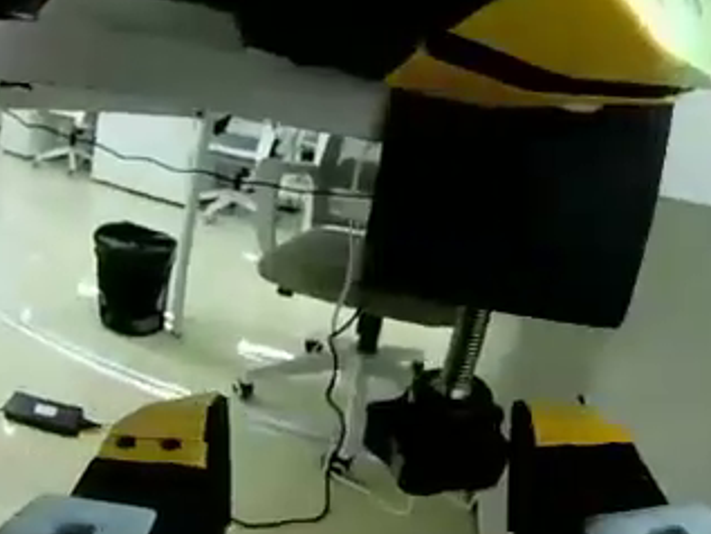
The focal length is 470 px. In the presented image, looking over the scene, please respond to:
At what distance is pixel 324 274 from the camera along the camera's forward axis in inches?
36.24

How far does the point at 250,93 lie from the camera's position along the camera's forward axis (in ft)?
0.27

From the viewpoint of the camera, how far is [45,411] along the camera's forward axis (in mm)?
844

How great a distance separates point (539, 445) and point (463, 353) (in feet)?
0.10

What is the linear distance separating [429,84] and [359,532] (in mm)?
895

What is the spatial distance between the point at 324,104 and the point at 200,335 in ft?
4.80

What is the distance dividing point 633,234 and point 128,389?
4.026 ft

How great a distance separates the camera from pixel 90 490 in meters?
0.07

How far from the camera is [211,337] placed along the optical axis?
1.45 m

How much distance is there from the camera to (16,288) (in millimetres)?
1354

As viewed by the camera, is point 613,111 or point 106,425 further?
point 106,425

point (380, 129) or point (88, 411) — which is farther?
point (88, 411)

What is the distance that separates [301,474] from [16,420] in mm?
624

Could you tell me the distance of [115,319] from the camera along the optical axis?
4.332 ft

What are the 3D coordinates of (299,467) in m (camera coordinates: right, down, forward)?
(-0.120, 0.432, 0.943)

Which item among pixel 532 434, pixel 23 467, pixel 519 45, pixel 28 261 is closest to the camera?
pixel 519 45

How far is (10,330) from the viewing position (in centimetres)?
112.3

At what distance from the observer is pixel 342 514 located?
2.716 feet

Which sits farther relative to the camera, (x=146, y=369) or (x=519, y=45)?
(x=146, y=369)

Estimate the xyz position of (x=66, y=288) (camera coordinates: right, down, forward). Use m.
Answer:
(-1.028, 0.122, 1.471)

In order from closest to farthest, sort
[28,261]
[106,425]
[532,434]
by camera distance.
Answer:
[532,434]
[106,425]
[28,261]

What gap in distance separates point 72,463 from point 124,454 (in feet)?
3.06

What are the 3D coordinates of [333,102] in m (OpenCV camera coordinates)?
(-0.004, -0.028, 0.078)
